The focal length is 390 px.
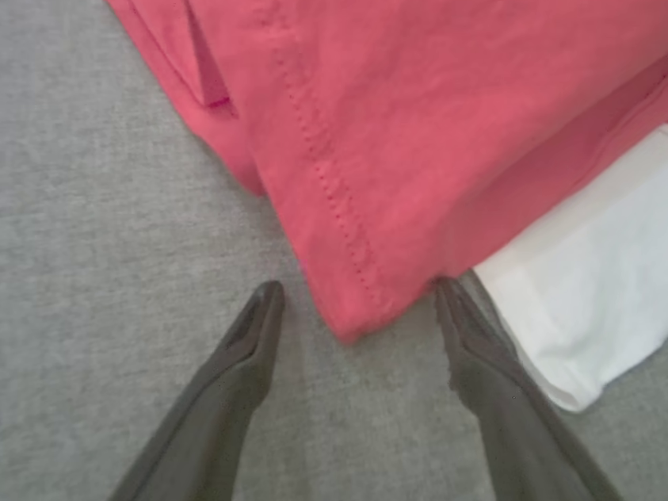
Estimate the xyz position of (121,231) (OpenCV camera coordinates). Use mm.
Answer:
(-57, -5, 106)

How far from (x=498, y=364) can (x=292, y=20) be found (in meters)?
0.09

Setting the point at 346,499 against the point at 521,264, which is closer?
the point at 346,499

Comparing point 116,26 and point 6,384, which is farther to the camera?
point 116,26

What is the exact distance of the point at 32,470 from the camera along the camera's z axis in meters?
0.09

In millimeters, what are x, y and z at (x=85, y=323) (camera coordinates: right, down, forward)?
(-61, 18, 97)

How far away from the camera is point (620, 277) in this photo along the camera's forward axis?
0.385ft

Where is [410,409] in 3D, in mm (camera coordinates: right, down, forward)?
(20, 42, 100)

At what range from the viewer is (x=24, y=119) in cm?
11.6

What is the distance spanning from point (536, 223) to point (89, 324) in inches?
5.12

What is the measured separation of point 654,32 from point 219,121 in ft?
0.42

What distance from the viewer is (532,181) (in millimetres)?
119

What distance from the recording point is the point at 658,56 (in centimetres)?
11.1

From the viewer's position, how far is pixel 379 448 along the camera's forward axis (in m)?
0.10

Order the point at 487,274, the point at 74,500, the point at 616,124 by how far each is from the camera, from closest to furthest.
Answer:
the point at 74,500 < the point at 487,274 < the point at 616,124

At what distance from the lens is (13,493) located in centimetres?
8.4

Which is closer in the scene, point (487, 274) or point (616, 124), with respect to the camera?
point (487, 274)

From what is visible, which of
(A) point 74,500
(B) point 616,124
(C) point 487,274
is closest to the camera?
(A) point 74,500

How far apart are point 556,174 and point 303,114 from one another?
0.09 metres

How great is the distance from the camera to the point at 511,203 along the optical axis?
115 millimetres

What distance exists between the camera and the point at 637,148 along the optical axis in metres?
0.14

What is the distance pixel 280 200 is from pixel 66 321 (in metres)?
0.06
